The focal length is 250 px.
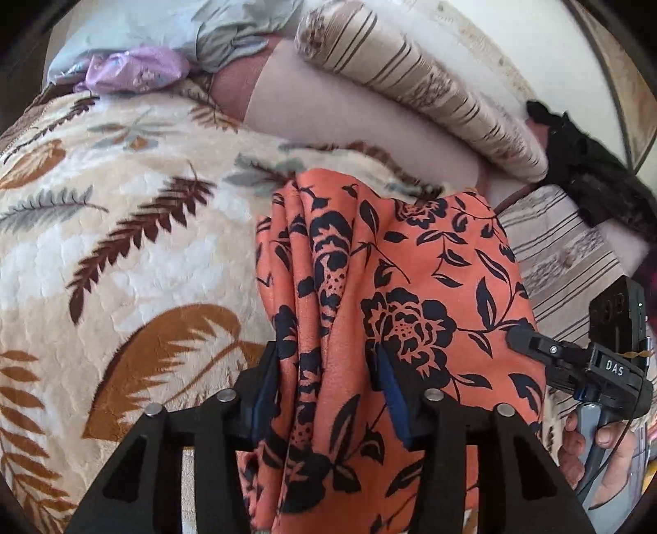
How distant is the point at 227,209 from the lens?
0.846 feet

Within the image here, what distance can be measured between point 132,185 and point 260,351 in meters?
0.234

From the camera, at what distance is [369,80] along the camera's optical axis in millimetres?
377

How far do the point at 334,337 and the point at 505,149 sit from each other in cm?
67.2

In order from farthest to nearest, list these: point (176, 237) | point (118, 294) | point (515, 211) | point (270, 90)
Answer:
point (515, 211) > point (270, 90) > point (176, 237) > point (118, 294)

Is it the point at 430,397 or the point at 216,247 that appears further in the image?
the point at 216,247

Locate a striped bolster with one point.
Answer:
(410,69)

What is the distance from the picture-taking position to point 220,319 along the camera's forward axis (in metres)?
0.193

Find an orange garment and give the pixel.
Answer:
(410,267)

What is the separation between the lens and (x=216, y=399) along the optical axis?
0.237 ft

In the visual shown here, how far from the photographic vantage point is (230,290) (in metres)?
0.212

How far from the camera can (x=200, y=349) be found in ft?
0.560

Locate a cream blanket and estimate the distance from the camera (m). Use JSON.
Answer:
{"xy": [122, 226], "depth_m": 0.183}

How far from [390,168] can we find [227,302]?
44.7cm

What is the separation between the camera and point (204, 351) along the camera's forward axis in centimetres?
17.1

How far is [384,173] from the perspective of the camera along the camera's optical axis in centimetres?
49.4

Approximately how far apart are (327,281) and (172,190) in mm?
236

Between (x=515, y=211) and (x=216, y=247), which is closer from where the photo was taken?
(x=216, y=247)

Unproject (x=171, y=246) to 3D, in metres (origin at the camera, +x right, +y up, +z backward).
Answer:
(-0.148, 0.034, -0.204)

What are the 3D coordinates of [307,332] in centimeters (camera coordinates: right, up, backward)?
(-0.9, -2.2, -10.9)

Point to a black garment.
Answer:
(595, 176)
